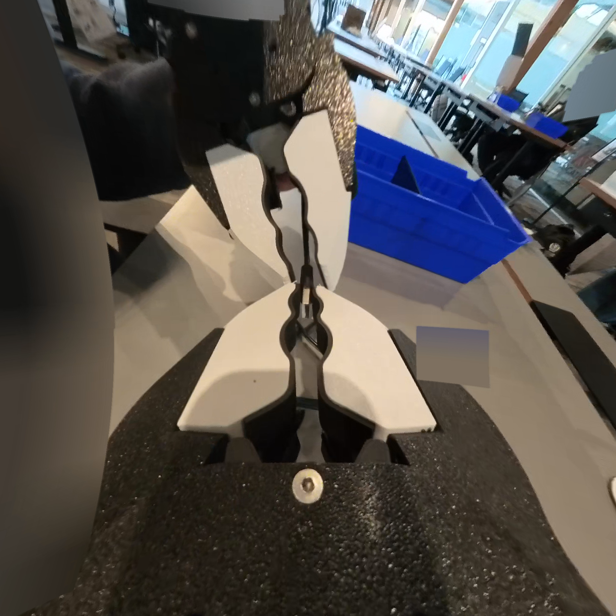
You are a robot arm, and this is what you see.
The blue bin at (433, 213) sits 13.2 inches from the camera.
The camera is separated from the spot at (430, 432) by 2.4 inches.
Checking the spot at (203, 276) against the spot at (567, 235), the one with less depth is the spot at (203, 276).
Relative to the camera, the spot at (218, 608) sits at a depth of 1.4 inches.
Looking through the camera, the spot at (425, 533) is about 1.7 inches away.
The scene depth at the spot at (392, 337) is 3.6 inches.
